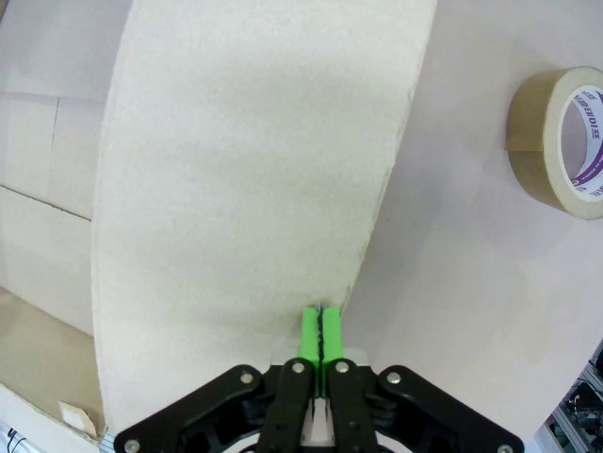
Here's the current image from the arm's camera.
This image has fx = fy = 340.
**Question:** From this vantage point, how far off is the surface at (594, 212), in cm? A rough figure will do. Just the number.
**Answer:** 18

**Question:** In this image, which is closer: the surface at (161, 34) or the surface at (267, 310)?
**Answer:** surface at (161, 34)

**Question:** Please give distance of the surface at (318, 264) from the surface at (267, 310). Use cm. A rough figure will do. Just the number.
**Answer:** 3

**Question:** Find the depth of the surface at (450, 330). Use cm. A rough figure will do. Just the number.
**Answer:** 26

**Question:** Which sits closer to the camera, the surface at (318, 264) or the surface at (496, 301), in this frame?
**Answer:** surface at (318, 264)

